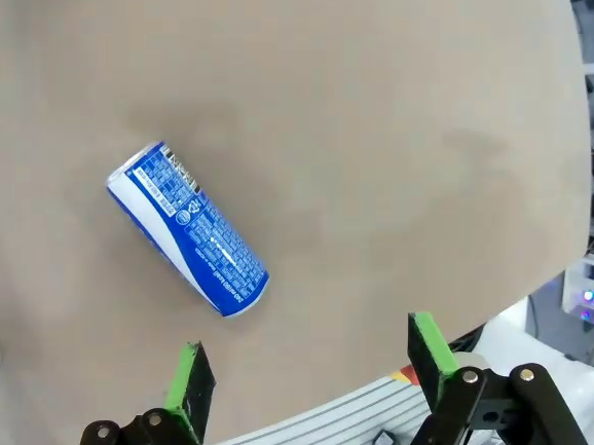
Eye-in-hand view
1. Please tell me the depth of the surface at <99, 276> as seen from the camera.
26 cm
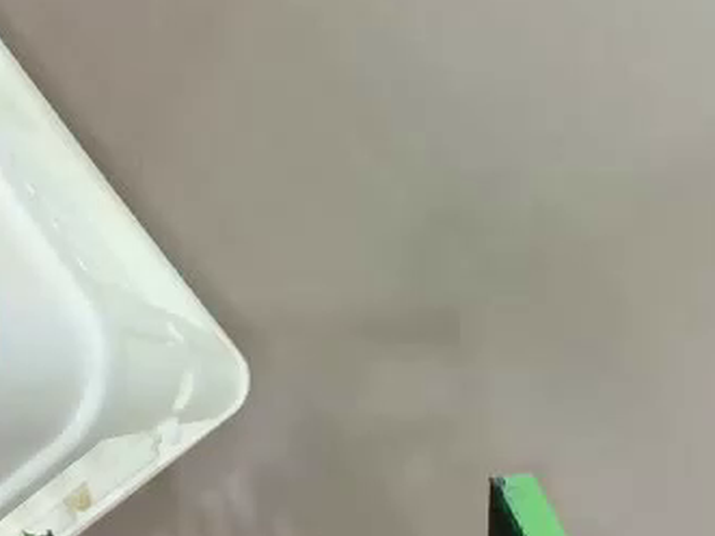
2. Please tell me the depth of the surface at <579, 405> as seen from the camera.
26 cm
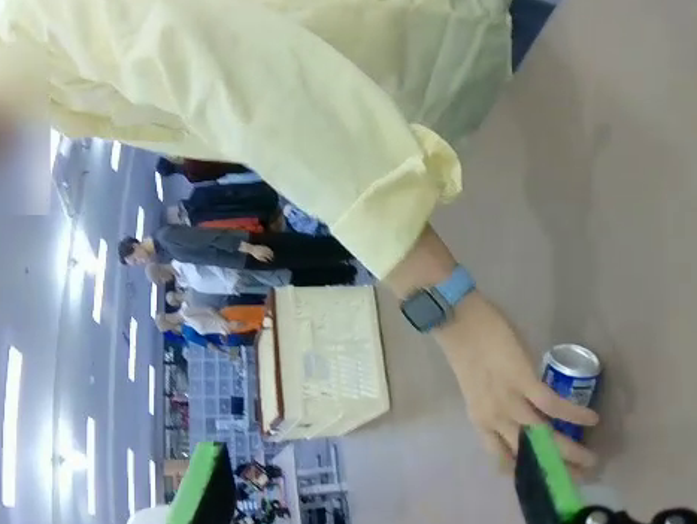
3. Please tell me the depth of the surface at <266, 63> as seen from the camera.
41 cm
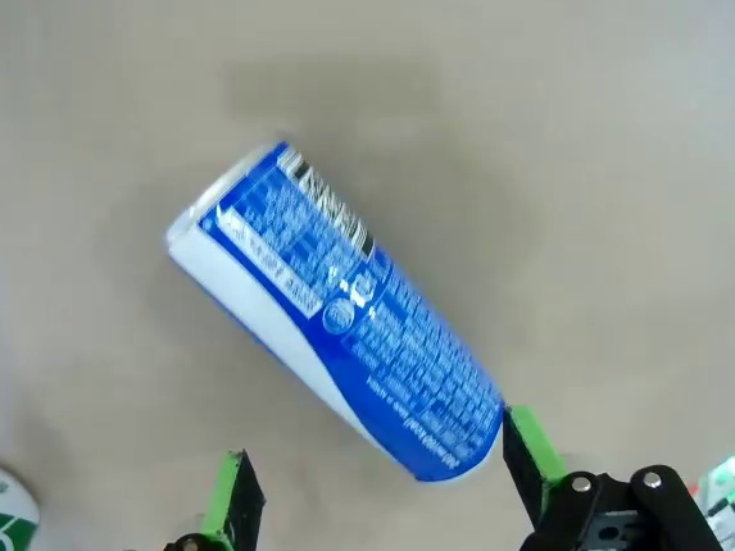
4. Please tell me the depth of the surface at <613, 456> as seen from the camera.
25 cm
